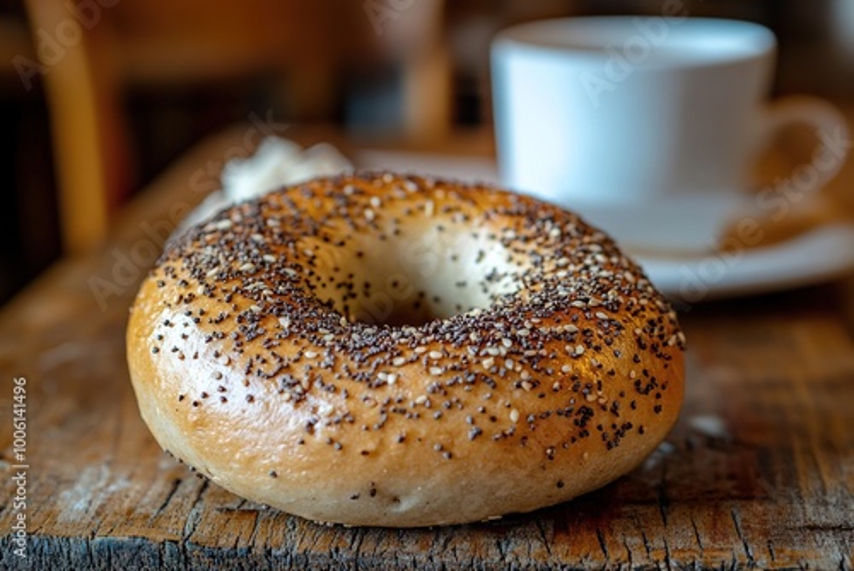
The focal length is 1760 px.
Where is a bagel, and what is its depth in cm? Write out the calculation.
Position in the image: (403, 353)
Edge pixels: (127, 337), (680, 363)
Apparent span = √((680 − 127)² + (363 − 337)²) = 554 px
Physical span ≈ 10.8 cm
Depth = focal length × physical span ÷ apparent span = 1760 × 10.8 ÷ 554 = 34.3 cm
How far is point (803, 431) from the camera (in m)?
0.395
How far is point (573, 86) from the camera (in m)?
0.487
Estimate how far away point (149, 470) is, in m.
0.373
